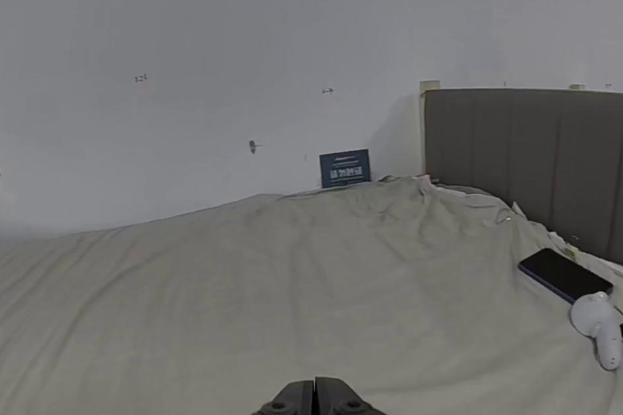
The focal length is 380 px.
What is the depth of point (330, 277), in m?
0.653
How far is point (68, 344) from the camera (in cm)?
49.5
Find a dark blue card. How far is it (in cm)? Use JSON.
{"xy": [342, 167], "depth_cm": 130.3}
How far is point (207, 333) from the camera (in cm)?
52.4
